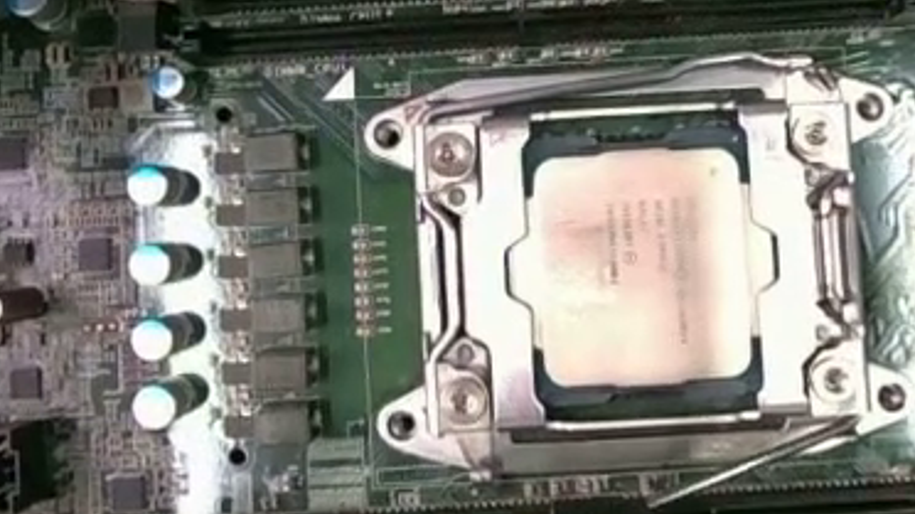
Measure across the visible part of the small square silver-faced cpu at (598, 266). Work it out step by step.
Actual size: about 8.3 cm
Opposite edges: (421, 275), (858, 253)
Size in the image = sqrt((858 - 421)^2 + (275 - 253)^2) = 438 px
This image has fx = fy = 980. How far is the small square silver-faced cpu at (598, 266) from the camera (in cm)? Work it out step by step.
Distance = focal length * actual size / size in the image = 980 * 8.3 / 438 = 18.6 cm
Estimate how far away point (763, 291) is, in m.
0.182
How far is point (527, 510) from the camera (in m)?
0.185
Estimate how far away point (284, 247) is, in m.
0.183
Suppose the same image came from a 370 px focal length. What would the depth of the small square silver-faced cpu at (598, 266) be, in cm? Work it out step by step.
Distance = focal length * actual size / size in the image = 370 * 8.3 / 438 = 7.0 cm
